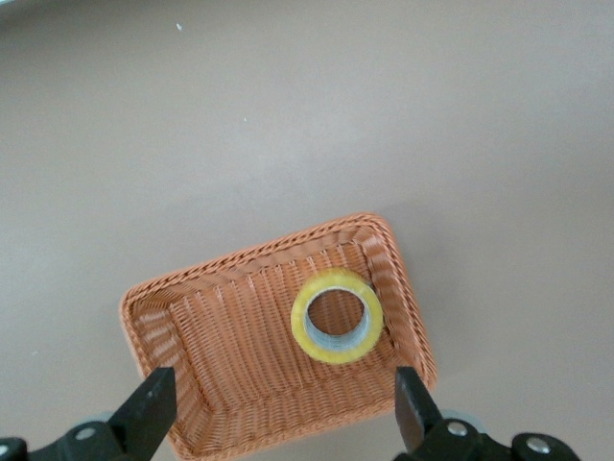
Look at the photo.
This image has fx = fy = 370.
A grasp on the tape requires a jaw opening of about 11 centimetres.
The real-world distance between the basket at column 212, row 321 and the tape at column 327, row 348 is approximately 16 centimetres.
